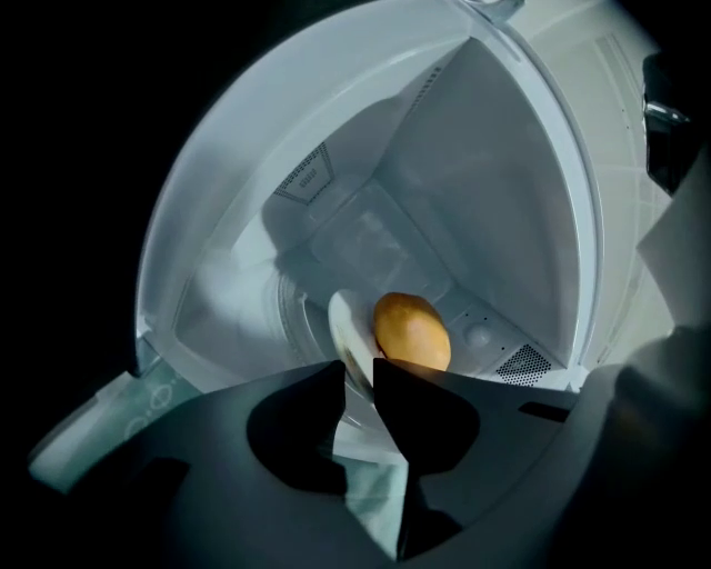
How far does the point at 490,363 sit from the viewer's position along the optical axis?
0.18 metres

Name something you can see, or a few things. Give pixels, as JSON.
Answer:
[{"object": "white plate", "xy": [346, 330]}]
